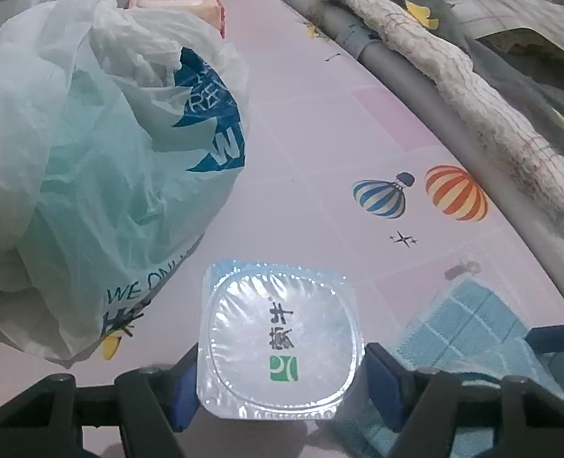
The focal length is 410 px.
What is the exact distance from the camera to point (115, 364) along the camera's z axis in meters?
0.20

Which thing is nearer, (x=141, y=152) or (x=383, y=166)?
(x=141, y=152)

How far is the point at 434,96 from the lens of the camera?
387mm

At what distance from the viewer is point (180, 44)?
0.21m

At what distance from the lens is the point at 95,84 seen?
154 mm

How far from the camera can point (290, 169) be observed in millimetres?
318

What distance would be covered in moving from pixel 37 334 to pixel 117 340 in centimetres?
4.6

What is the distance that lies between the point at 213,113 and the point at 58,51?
3.42 inches

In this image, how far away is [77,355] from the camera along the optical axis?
0.19 meters

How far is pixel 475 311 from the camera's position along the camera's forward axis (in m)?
0.25

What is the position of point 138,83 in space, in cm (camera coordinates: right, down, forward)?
(-6.9, -7.2, 18.2)

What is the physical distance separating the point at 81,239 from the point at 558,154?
1.272ft

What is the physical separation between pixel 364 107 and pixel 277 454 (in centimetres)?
32.6

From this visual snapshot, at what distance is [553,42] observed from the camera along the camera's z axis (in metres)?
0.47

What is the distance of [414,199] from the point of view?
12.43 inches

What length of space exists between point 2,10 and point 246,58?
1590 millimetres

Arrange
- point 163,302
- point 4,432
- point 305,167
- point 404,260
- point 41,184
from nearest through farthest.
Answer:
point 4,432 → point 41,184 → point 163,302 → point 404,260 → point 305,167

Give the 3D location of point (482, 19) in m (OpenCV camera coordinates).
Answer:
(0.288, -0.312, 0.488)

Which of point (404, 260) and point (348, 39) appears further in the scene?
point (348, 39)

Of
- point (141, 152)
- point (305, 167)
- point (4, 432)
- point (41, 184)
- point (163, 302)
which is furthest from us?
point (305, 167)

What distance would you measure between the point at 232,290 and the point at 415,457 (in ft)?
0.32

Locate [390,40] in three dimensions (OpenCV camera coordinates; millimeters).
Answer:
(125, -221, 429)

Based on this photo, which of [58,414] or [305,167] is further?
[305,167]
